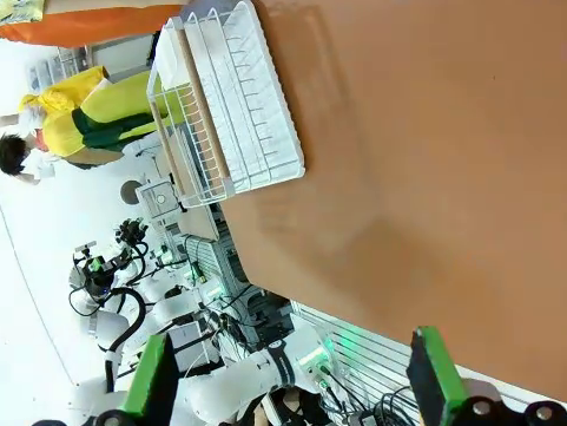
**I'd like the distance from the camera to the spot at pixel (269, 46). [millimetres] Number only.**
669

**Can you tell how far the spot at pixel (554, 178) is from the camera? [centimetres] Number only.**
30.5

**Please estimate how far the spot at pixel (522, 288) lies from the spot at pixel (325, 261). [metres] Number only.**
0.413

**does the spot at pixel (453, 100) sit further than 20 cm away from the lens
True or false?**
True

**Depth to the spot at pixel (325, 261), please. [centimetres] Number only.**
74.9

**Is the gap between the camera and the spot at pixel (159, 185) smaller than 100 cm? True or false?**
False

